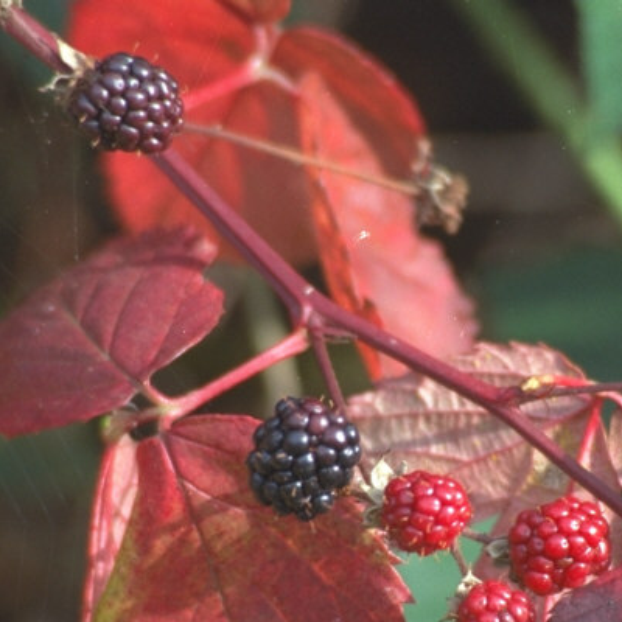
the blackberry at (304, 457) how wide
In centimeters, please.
1.3 centimeters
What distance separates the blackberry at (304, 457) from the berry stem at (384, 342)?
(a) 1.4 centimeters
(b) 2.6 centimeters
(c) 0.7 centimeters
b
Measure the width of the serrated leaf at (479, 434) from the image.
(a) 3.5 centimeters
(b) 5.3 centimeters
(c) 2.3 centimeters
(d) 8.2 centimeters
c
